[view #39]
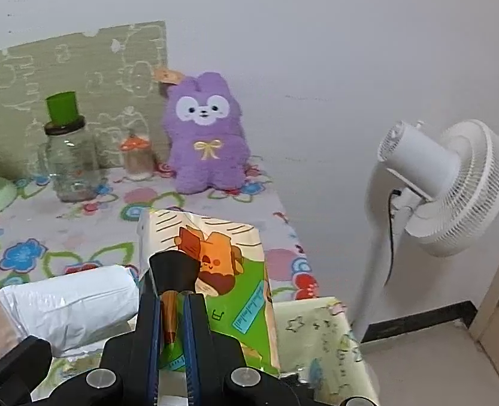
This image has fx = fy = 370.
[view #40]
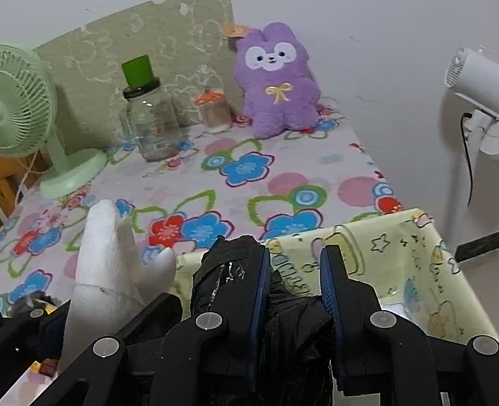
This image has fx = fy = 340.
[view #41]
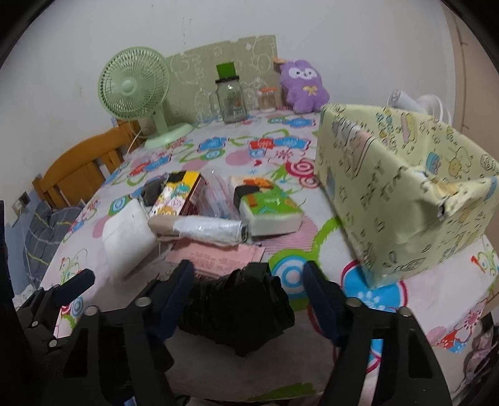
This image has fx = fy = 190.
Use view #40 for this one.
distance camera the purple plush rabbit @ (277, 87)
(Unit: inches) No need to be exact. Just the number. 21
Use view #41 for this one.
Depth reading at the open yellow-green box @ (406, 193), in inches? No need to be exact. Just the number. 3
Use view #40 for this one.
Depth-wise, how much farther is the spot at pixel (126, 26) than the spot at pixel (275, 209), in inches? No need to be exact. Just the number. 7
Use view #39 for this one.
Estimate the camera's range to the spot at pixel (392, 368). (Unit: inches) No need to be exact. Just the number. 44
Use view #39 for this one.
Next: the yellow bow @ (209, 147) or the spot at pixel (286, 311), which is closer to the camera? spot at pixel (286, 311)
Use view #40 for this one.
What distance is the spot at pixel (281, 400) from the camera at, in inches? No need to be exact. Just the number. 3
